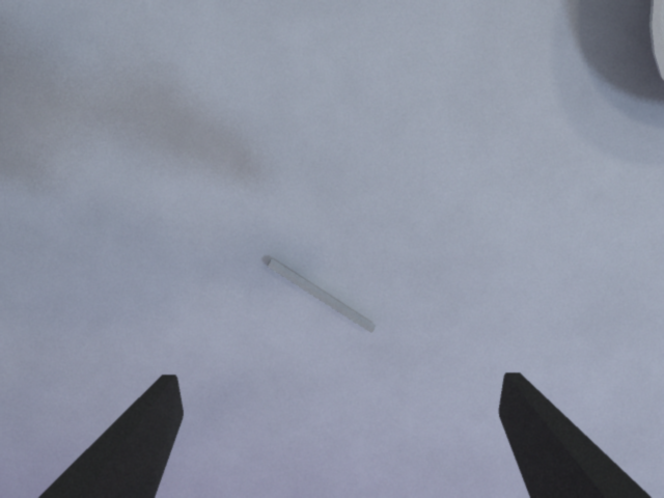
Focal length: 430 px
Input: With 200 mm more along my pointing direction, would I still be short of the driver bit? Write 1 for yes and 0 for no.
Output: 0
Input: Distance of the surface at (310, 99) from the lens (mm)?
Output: 221 mm
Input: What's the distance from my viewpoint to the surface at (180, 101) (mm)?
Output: 222 mm
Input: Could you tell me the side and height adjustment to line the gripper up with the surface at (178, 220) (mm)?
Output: left: 91 mm, up: 22 mm
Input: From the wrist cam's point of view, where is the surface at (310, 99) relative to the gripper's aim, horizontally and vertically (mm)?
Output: left: 15 mm, up: 87 mm
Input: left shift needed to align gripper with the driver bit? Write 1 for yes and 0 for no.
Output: 1
